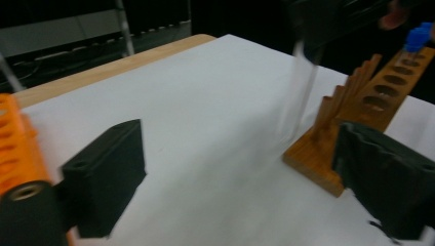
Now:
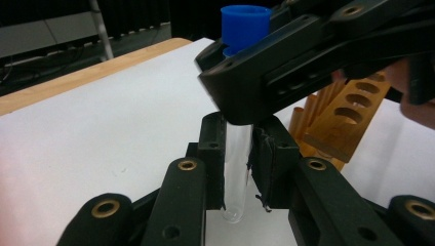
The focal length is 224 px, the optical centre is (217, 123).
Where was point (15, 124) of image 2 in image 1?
[63, 106]
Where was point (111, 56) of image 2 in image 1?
[132, 52]
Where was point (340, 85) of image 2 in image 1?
[367, 78]
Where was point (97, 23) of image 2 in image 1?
[121, 20]
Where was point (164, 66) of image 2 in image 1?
[192, 59]
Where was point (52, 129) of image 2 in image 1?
[95, 112]
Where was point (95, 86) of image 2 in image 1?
[130, 75]
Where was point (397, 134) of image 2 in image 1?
[422, 130]
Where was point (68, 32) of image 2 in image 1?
[93, 28]
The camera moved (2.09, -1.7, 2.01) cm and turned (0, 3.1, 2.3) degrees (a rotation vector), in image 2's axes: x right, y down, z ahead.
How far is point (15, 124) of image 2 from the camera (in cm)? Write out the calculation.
Same point in image 1: (63, 106)
Lens distortion: small
With the camera's turn undone = (63, 106) rotated by (0, -3.1, -2.3) degrees = (44, 112)
Disparity in x = 44 − 15 = 29 px
Pixels from centre = 44 − 217 = -173 px
Depth = (focal length × move right − pixels from centre × move ahead) / disparity = (224 × 2.09 − (-173) × 2.01) / 29 = (468.16 − (-347.73)) / 29 = 815.89 / 29 = 28.1 cm
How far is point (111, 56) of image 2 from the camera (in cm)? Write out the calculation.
Same point in image 1: (132, 52)
Lens distortion: small
With the camera's turn undone = (132, 52) rotated by (0, -3.1, -2.3) degrees = (115, 54)
Disparity in x = 115 − 111 = 4 px, too small to triangulate
Depth ≈ 164.7 cm
